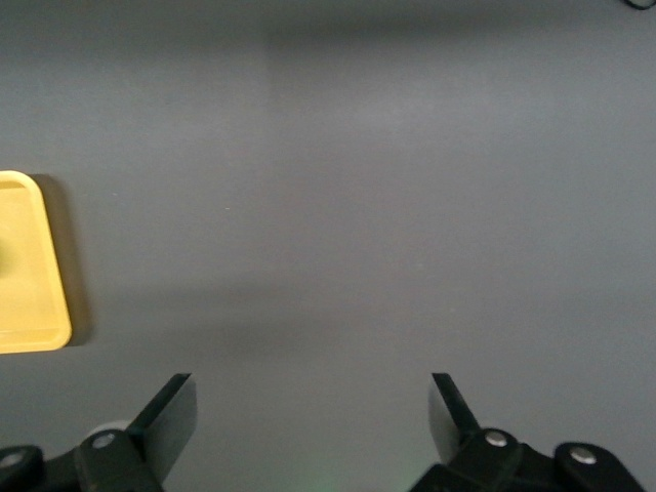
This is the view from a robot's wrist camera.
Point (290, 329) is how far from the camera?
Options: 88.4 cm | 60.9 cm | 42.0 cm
60.9 cm
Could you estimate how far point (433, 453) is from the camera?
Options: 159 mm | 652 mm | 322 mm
652 mm
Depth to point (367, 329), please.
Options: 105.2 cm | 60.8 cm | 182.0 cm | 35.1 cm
60.8 cm
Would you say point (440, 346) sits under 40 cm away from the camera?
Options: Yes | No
No
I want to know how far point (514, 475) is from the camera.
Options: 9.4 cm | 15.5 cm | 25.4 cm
9.4 cm
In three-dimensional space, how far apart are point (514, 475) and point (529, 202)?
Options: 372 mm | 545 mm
545 mm
